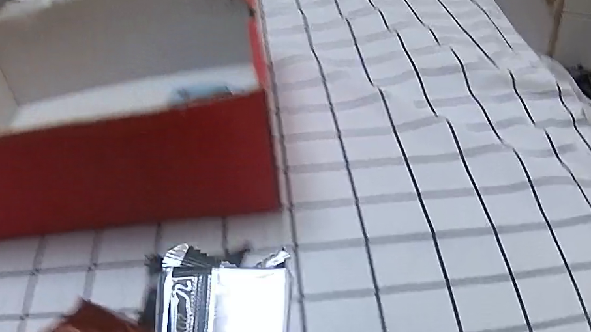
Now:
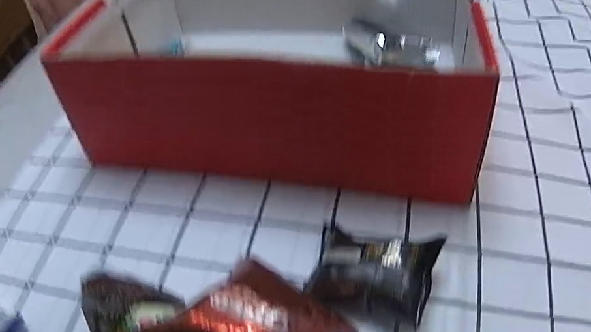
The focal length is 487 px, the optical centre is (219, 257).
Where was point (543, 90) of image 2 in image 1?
[353, 83]
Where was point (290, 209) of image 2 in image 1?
[119, 250]
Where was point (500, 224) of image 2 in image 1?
[315, 218]
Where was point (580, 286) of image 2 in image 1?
[402, 254]
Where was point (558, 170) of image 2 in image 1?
[372, 154]
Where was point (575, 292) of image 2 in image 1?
[398, 262]
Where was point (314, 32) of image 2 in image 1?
[133, 81]
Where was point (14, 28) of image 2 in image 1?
out of view
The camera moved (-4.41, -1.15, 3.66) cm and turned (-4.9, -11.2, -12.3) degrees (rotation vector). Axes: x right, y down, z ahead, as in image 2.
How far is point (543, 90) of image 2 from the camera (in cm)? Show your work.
Same point in image 1: (353, 83)
Lens distortion: too large to triangulate
Depth ≈ 33.0 cm
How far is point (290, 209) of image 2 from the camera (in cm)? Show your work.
Same point in image 1: (119, 250)
Lens distortion: small
With the camera's turn undone = (119, 250) rotated by (4.9, 11.2, 12.3) degrees = (223, 198)
Shift in x = 223 - 290 = -67 px
Pixels from centre = 223 - 219 = 4 px
Depth = (focal length · move right - pixels from centre · move ahead) / shift = (487 · (-4.41) - 4 · 3.66) / (-67) = (-2147.67 - 14.64) / (-67) = -2162.31 / (-67) = 32.3 cm
